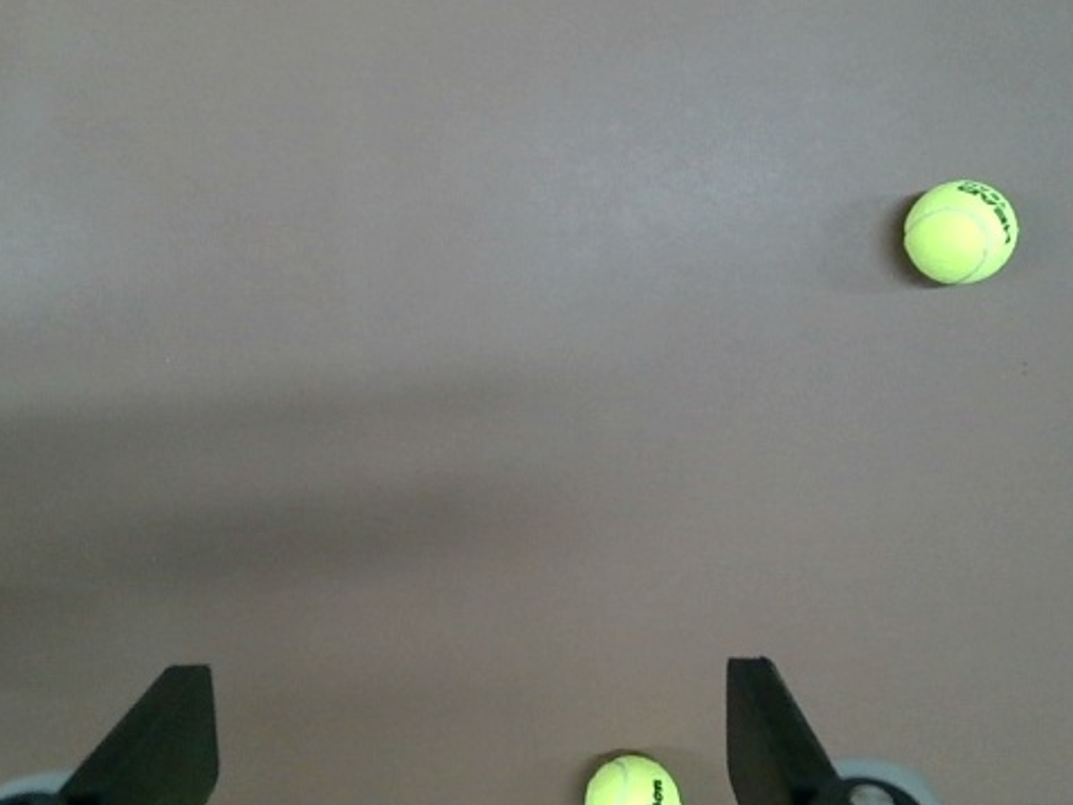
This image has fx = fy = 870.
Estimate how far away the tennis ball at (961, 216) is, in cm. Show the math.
True size ≈ 6.4 cm
Endpoints: (961, 181), (961, 282)
Apparent size = 282 - 181 = 101 px
Depth = focal length × true size / apparent size = 870 × 6.4 / 101 = 55.1 cm
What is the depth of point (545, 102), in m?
0.593
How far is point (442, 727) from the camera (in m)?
0.645
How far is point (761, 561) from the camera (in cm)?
62.7
